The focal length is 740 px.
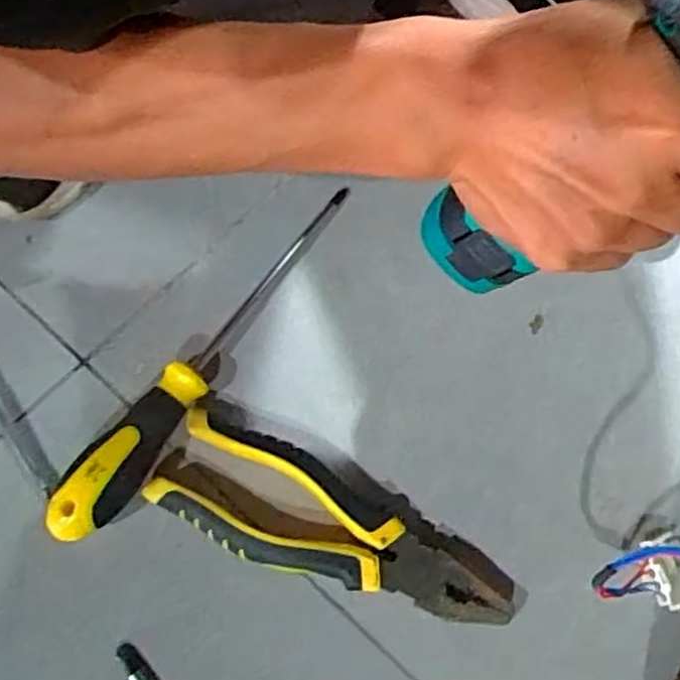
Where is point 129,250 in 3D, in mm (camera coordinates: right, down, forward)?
(-126, -54, 446)

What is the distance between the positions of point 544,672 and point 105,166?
0.32 metres

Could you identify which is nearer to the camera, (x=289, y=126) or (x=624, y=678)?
(x=289, y=126)

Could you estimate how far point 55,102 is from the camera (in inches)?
9.55

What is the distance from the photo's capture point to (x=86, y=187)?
45.4cm

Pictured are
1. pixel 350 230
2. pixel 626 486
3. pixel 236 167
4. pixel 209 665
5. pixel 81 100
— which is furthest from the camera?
pixel 350 230

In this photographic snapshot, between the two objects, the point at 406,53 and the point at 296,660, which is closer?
the point at 406,53

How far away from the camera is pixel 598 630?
0.39m

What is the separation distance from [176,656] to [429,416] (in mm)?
179

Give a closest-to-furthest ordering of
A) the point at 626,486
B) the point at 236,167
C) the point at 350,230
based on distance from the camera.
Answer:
the point at 236,167, the point at 626,486, the point at 350,230

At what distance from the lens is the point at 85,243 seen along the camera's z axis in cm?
44.5

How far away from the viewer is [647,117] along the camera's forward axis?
0.22 metres

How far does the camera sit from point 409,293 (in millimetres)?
442

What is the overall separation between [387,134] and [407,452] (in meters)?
0.20

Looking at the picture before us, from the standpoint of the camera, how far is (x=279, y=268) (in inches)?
17.62

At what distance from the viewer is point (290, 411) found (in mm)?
416

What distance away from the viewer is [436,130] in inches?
10.11

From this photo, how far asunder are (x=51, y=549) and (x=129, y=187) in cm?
21.2

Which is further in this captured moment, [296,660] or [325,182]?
[325,182]

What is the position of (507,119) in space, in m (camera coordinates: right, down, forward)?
(0.056, -0.073, 0.244)

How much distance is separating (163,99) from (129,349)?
0.667ft

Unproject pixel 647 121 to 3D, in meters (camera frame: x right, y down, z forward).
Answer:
(0.093, -0.066, 0.223)

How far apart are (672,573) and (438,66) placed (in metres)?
0.29
